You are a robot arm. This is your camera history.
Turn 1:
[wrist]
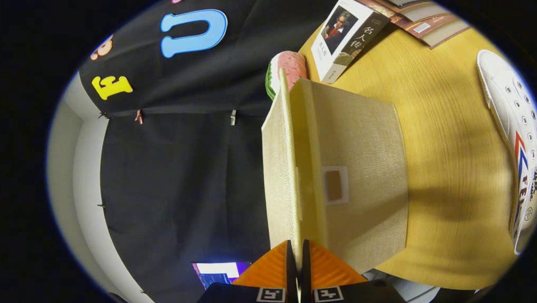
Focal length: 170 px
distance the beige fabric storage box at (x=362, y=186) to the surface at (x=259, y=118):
110.4 centimetres.
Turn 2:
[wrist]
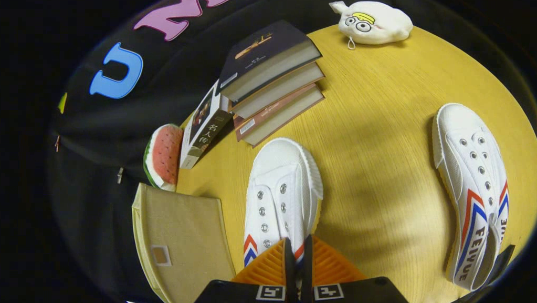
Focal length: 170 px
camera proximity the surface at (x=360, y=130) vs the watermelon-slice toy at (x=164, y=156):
The surface at (x=360, y=130).
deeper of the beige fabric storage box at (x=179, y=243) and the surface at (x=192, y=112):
The surface at (x=192, y=112).
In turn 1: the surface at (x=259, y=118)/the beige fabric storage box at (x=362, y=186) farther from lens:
The surface at (x=259, y=118).
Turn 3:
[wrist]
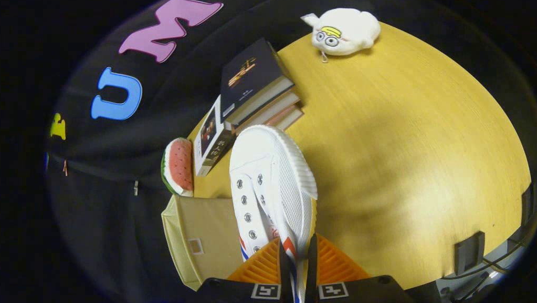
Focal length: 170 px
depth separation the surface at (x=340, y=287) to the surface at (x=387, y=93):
20.1 centimetres.
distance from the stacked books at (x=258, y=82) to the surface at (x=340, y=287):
34.8 centimetres.
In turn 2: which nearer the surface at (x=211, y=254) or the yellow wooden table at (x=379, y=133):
The yellow wooden table at (x=379, y=133).
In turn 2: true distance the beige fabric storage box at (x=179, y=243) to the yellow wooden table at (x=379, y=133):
35.8 centimetres.
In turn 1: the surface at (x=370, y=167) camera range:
16.7 centimetres.
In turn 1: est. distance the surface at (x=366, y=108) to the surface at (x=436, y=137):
11.7 centimetres.
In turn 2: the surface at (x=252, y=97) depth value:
27.0 centimetres.
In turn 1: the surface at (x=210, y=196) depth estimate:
101.7 centimetres.
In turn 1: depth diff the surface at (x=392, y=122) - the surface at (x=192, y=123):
-90.9 centimetres.
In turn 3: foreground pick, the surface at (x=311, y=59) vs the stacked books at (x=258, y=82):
The stacked books at (x=258, y=82).
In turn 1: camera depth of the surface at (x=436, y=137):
15.2 centimetres.
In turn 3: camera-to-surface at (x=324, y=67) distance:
36.9 centimetres.
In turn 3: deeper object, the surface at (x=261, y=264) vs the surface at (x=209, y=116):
The surface at (x=209, y=116).
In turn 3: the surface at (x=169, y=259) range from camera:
80.8 centimetres.
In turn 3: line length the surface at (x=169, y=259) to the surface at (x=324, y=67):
142.2 centimetres.
